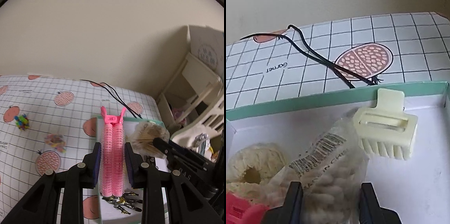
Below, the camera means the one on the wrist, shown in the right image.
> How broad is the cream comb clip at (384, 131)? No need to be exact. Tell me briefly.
Close to 5 centimeters.
